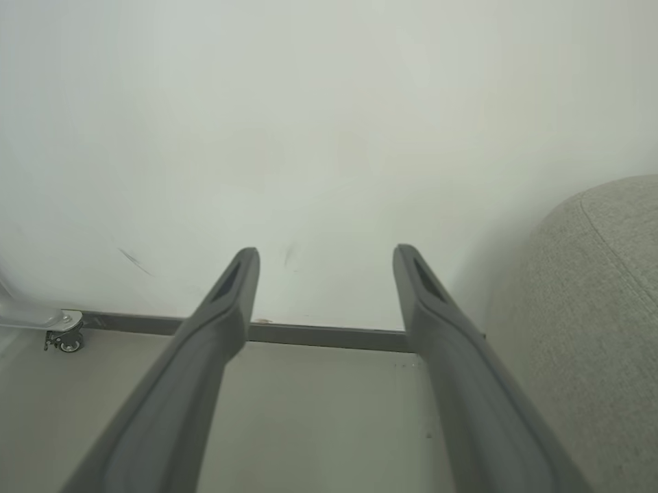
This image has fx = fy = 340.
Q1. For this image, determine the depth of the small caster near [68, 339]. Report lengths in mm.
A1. ~578 mm

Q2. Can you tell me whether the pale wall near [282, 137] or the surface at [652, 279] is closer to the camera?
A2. the surface at [652, 279]

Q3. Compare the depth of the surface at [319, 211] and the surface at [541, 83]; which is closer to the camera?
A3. the surface at [541, 83]

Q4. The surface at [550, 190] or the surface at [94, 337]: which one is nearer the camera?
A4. the surface at [550, 190]

